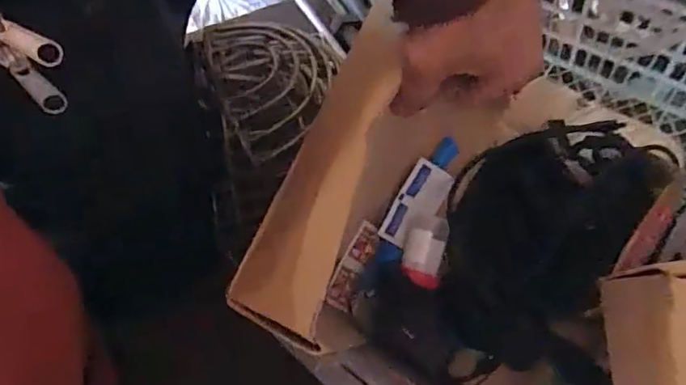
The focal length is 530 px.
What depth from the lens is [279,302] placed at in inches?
13.20

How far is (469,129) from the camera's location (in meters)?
0.53

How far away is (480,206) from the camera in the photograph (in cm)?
52.7

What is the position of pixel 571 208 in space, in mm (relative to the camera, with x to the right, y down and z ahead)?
(213, 15, 494)

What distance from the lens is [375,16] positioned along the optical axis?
0.35 m

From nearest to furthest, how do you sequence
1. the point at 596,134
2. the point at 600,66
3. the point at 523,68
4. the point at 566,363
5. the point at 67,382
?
the point at 523,68
the point at 67,382
the point at 566,363
the point at 596,134
the point at 600,66

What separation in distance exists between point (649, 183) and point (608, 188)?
0.03 meters

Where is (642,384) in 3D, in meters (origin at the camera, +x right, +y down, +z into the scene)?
(0.174, 0.111, 0.307)

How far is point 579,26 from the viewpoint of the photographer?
52.1cm

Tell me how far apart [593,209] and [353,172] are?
0.28m

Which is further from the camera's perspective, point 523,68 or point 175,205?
point 175,205

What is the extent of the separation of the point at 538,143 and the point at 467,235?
11.4 centimetres

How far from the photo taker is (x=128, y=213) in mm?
495

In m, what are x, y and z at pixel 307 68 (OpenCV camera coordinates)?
(-0.034, -0.117, 0.499)

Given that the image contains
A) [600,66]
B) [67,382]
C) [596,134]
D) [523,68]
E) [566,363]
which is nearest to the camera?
[523,68]

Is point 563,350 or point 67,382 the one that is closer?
point 67,382

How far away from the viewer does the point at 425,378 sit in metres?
0.48

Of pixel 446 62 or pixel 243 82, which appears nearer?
pixel 446 62

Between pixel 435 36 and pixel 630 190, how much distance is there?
0.30 m

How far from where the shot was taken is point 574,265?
0.47m

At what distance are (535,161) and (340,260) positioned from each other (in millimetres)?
214

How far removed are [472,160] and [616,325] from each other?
0.24 m

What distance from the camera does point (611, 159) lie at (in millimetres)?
492
